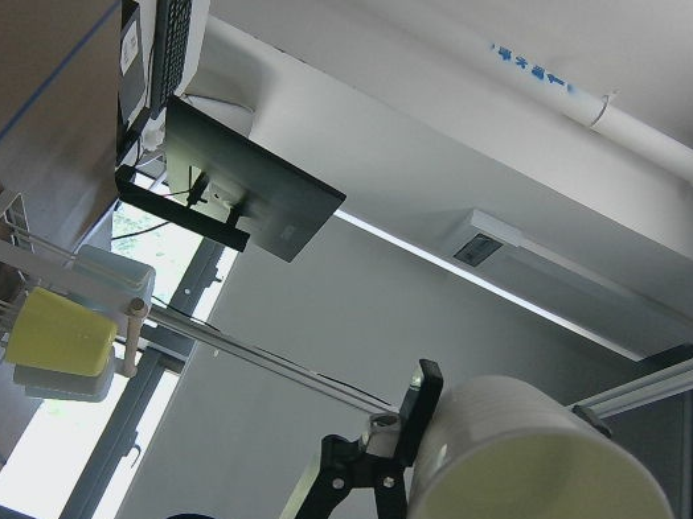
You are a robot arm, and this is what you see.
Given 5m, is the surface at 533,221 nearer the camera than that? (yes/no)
Yes
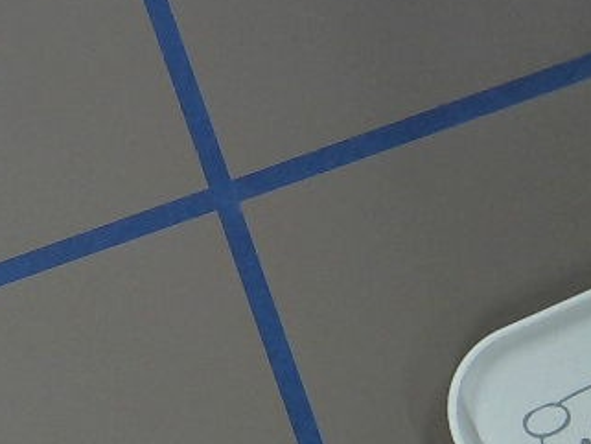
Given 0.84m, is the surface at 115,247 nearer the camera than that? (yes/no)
Yes
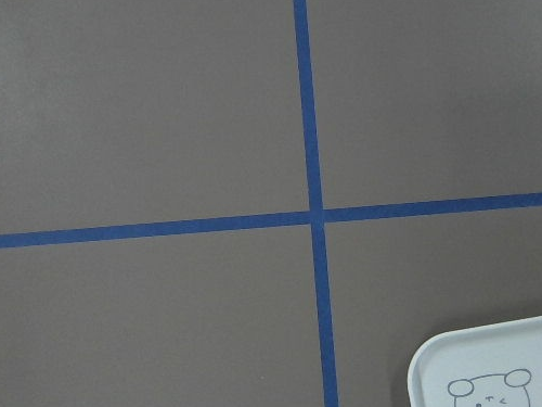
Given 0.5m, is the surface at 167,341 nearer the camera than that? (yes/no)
Yes
